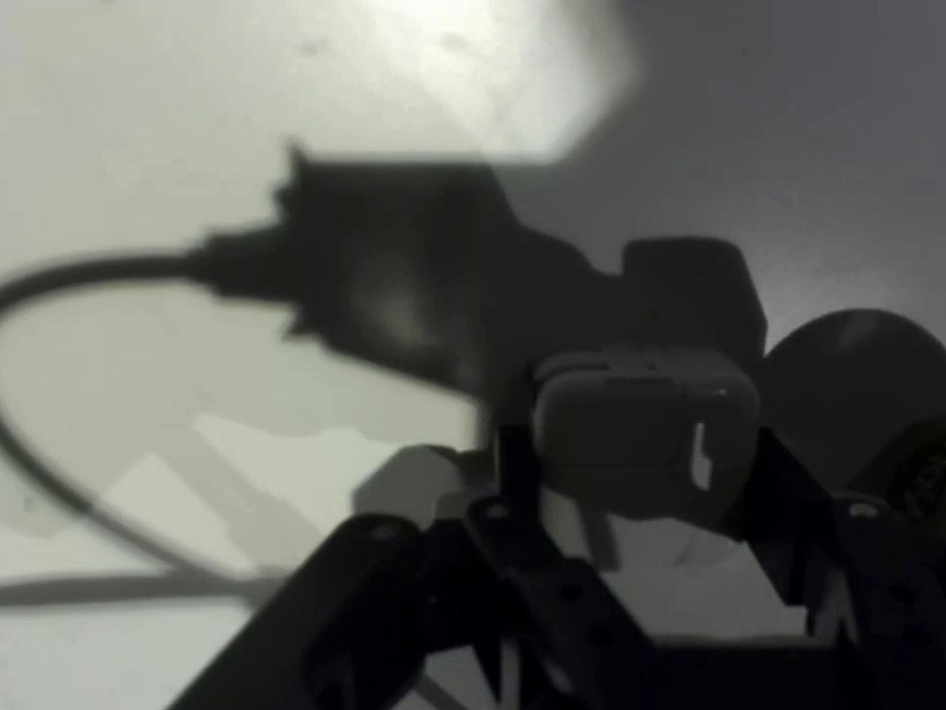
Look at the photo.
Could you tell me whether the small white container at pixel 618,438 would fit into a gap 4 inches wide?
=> yes
